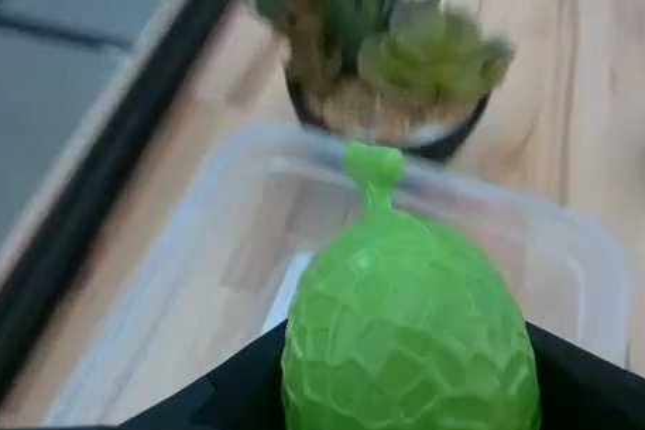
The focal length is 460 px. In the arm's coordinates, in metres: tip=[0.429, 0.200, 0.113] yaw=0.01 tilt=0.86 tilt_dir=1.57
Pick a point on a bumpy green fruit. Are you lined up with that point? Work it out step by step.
Bumpy green fruit: pixel (407, 361)
Spot straight below the gripper: (399, 338)
Offset right in the image ≈ -0.003 m
Offset up in the image ≈ -0.018 m
Image right, in the arm's axes = (cos(yaw), sin(yaw)) = (cos(0.01), sin(0.01)) = (1.000, 0.010)
Image up, in the arm's axes = (-sin(yaw), cos(yaw)) = (-0.010, 1.000)
Move = offset right · image right + offset up · image up = -0.003 · (1.000, 0.010) + (-0.018) · (-0.010, 1.000) = (-0.003, -0.018) m
Target = tip + move = (0.429, 0.200) + (-0.003, -0.018) = (0.426, 0.182) m
Distance to move = √((-0.003)² + (-0.018)²) = 0.018 m
Lined up (within 0.02 m)? 0.018 < 0.02, so yes
